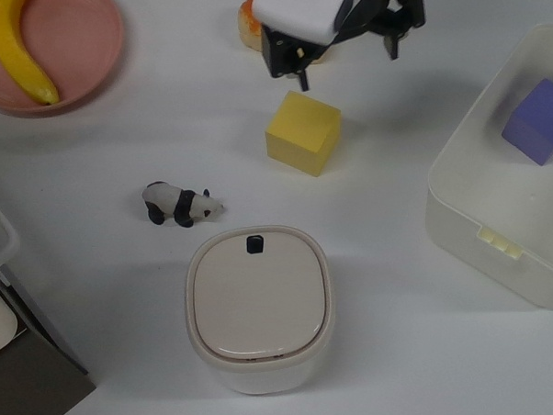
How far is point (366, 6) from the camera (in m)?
0.654
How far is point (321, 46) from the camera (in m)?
0.715
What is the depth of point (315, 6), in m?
0.583
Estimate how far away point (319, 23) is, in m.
0.582
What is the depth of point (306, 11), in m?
0.584
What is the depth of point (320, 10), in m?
0.583
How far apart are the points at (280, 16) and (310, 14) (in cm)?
2.2
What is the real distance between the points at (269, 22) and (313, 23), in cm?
3.6
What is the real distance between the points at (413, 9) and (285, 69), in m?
0.126
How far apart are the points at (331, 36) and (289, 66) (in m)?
0.156
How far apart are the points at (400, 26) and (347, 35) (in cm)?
5.4
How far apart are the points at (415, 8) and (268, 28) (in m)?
0.133
